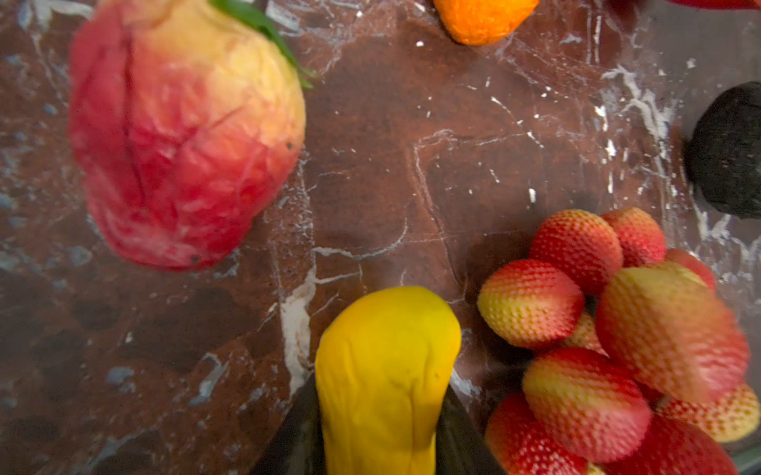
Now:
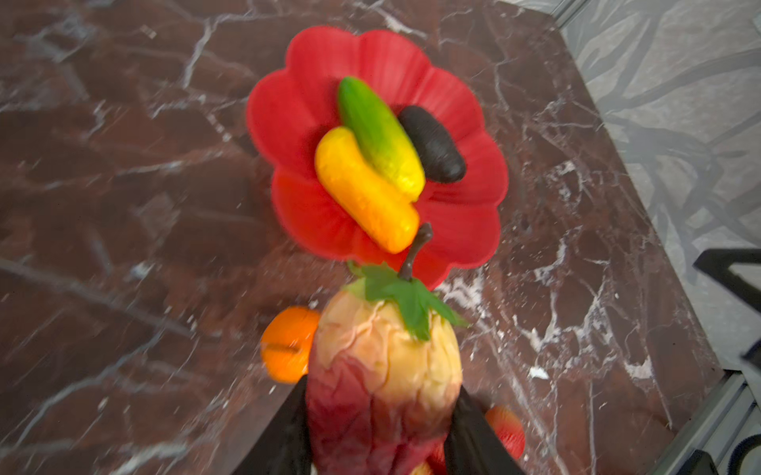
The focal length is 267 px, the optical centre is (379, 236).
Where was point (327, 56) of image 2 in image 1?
out of view
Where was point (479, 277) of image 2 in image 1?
[671, 109]
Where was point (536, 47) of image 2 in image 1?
out of view
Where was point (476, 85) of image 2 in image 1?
out of view
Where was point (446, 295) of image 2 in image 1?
[634, 99]
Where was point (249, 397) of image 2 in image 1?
[390, 31]
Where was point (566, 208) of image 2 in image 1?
out of view
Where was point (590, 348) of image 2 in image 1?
[749, 277]
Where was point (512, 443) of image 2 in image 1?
[704, 285]
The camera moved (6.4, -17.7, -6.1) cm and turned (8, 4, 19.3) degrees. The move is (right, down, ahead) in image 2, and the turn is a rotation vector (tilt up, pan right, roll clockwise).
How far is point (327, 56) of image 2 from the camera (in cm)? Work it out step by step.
Match in image 1: out of view, so can't triangulate
Depth ≈ 25.7 cm
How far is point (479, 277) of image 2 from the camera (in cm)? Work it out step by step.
Match in image 1: (671, 109)
Lens distortion: small, but non-square pixels can throw off triangulation
Depth ≈ 30.5 cm
